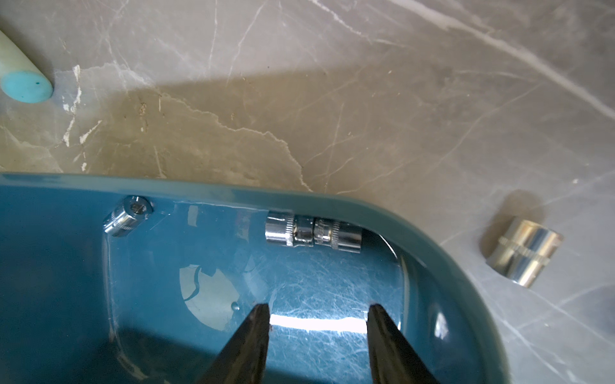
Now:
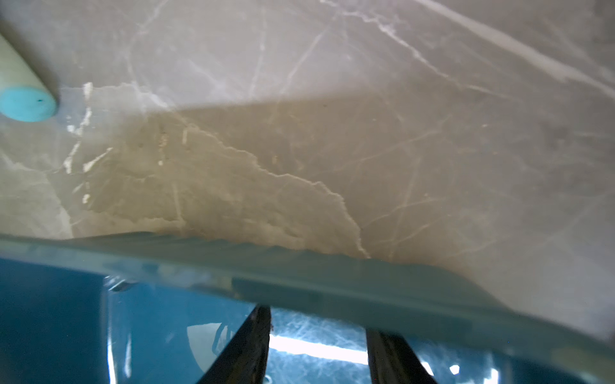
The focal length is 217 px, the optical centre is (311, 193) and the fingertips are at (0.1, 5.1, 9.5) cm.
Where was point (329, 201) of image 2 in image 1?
[277, 146]
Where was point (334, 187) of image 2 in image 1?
[280, 134]
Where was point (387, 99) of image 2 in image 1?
[316, 56]
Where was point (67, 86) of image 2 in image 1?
[60, 70]
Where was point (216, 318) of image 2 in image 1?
[196, 260]
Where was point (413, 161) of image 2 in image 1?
[338, 106]
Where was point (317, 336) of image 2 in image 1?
[272, 268]
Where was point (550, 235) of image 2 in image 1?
[441, 156]
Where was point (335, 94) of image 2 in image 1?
[275, 57]
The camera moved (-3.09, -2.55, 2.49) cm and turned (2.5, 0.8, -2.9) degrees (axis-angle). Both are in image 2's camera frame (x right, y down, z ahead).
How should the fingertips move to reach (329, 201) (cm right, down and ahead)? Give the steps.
In image 1: (277, 146)
Lens distortion: small
Corrected for the turn = (277, 146) rotated by (-2.5, -0.8, 2.9) degrees = (276, 154)
Shift in x = 276 - 329 = -53 px
Pixels from centre = 276 - 311 = -35 px
Depth = (focal length * move right - pixels from centre * move ahead) / shift = (217 * (-3.09) - (-35) * 2.49) / (-53) = (-670.53 - (-87.15)) / (-53) = -583.38 / (-53) = 11.0 cm
Right of the camera = (x - centre x) * depth / focal length = (329 - 311) * 11.0 / 217 = 0.9 cm
Down from the camera = (y - centre y) * depth / focal length = (201 - 193) * 11.0 / 217 = 0.4 cm
Offset = (right, down, depth) - fingertips = (0.9, 0.4, 11.0) - (0.1, 5.1, 9.5) = (0.8, -4.7, 1.5) cm
If I closed now, would that point be between the fingertips? no
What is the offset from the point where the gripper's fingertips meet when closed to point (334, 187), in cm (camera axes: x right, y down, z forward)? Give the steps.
In image 1: (280, 134)
Lens distortion: small
Corrected for the turn = (280, 134) rotated by (-2.5, -0.8, 2.9) degrees = (280, 142)
Shift in x = 280 - 334 = -54 px
Pixels from centre = 280 - 311 = -31 px
Depth = (focal length * move right - pixels from centre * move ahead) / shift = (217 * (-3.09) - (-31) * 2.49) / (-54) = (-670.53 - (-77.19)) / (-54) = -593.34 / (-54) = 11.0 cm
Right of the camera = (x - centre x) * depth / focal length = (334 - 311) * 11.0 / 217 = 1.2 cm
Down from the camera = (y - centre y) * depth / focal length = (187 - 193) * 11.0 / 217 = -0.3 cm
Offset = (right, down, depth) - fingertips = (1.2, -0.3, 11.0) - (0.1, 5.1, 9.5) = (1.1, -5.4, 1.5) cm
If I closed now, would that point be between the fingertips? no
